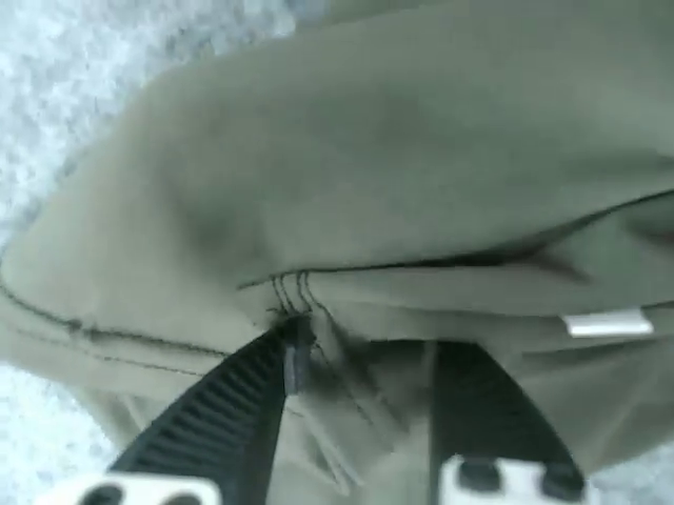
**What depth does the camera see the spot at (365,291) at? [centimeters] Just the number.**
10.9

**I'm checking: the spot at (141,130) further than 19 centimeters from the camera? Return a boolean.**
False

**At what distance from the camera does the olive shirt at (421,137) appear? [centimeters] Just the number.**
9.8

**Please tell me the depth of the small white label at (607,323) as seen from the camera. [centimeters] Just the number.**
10.5

